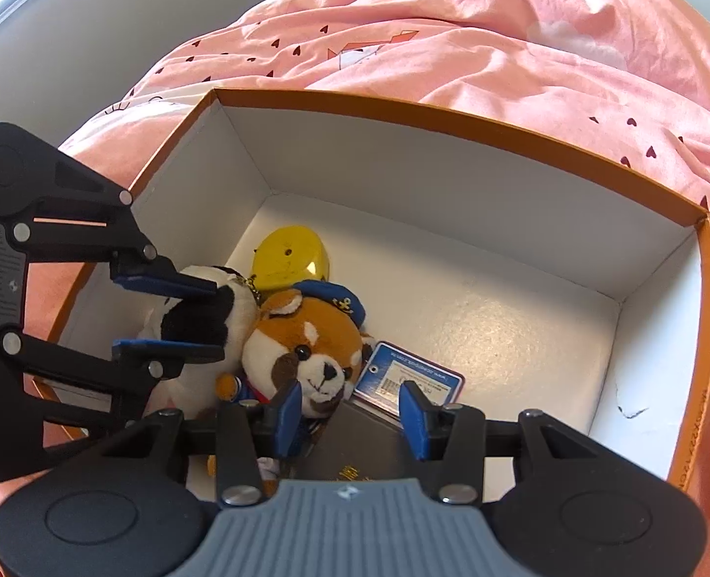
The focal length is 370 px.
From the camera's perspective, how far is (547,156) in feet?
0.473

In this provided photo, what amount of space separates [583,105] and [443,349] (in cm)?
25.0

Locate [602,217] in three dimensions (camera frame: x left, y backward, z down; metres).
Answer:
(-0.126, -0.155, -0.037)

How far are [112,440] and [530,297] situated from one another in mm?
228

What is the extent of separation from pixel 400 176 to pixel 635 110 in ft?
0.821

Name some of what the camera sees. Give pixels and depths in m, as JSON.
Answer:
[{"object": "yellow tape measure", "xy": [287, 260], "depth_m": 0.241}, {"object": "orange-rimmed white box", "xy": [455, 132], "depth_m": 0.161}, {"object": "black-and-white plush", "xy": [199, 314], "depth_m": 0.167}, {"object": "dark booklet", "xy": [357, 456], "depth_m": 0.176}, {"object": "red panda plush", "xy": [307, 348], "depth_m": 0.179}, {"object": "blue tag", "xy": [391, 370], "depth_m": 0.215}]

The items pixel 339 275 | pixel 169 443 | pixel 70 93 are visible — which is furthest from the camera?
pixel 70 93

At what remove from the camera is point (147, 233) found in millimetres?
193

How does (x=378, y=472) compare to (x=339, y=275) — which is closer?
(x=378, y=472)

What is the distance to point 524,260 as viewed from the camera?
0.729 feet

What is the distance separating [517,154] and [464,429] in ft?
0.428

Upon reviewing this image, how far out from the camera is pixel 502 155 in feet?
0.521

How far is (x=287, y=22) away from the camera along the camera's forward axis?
38.7 cm

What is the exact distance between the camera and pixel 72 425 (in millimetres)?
87

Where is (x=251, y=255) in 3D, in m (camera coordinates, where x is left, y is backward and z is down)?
(0.078, -0.272, -0.025)

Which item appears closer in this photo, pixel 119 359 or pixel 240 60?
pixel 119 359

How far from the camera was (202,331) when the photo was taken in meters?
0.165

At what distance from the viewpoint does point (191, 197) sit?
217 mm
